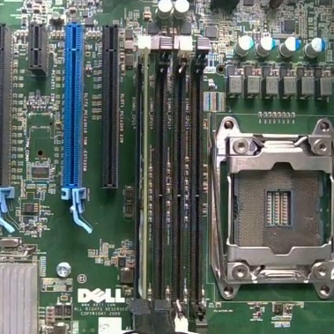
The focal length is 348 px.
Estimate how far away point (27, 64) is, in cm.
19.8
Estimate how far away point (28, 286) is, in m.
0.188
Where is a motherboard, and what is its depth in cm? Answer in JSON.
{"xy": [41, 245], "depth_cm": 19.6}
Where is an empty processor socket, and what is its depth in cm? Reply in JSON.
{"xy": [278, 205], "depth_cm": 19.7}
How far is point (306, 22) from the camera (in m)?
0.201
